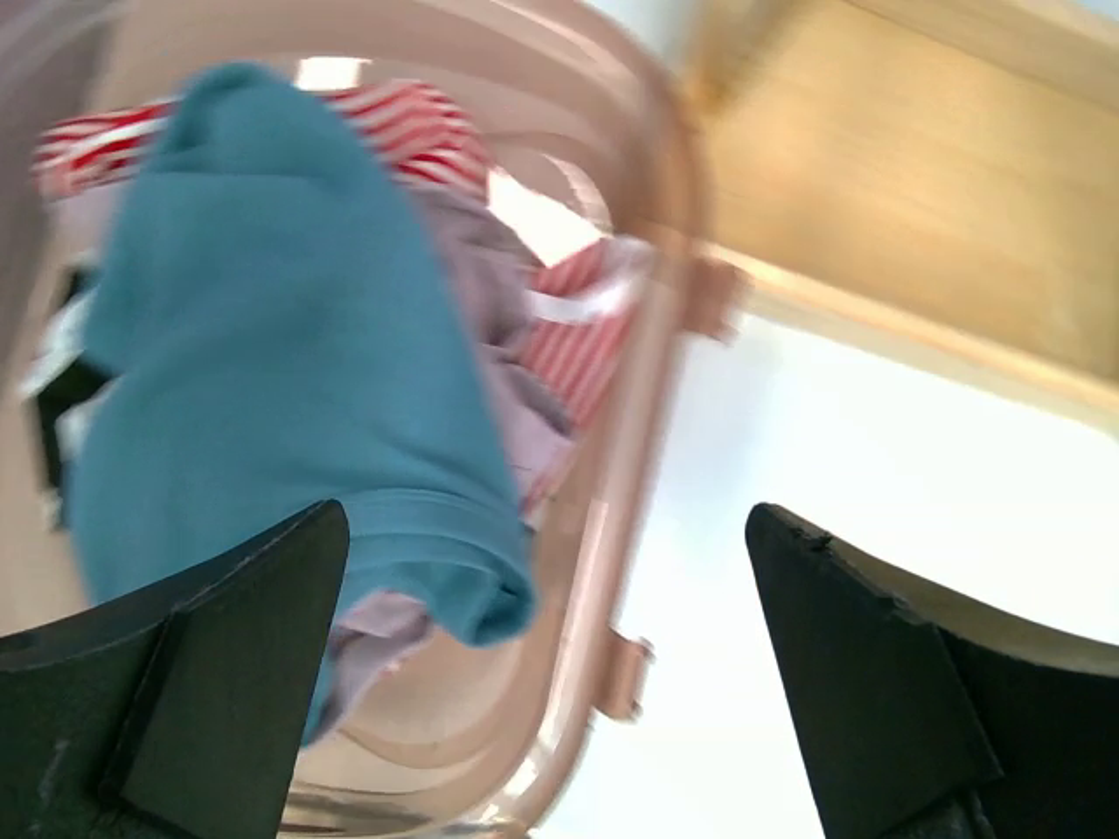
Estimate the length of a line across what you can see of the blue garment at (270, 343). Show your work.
Real size ~ 16.3 cm
Endpoints: (87, 323), (475, 367)
Size in pixels = sqrt((475 - 87)**2 + (367 - 323)**2) = 390 px
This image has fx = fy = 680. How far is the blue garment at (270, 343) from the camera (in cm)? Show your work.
Distance = focal length * real size / size in pixels = 680 * 16.3 / 390 = 28.4 cm
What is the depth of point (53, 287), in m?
0.347
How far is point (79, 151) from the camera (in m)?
0.292
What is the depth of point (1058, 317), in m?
0.467
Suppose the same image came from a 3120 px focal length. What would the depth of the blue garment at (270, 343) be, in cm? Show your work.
Distance = focal length * real size / size in pixels = 3120 * 16.3 / 390 = 130.4 cm
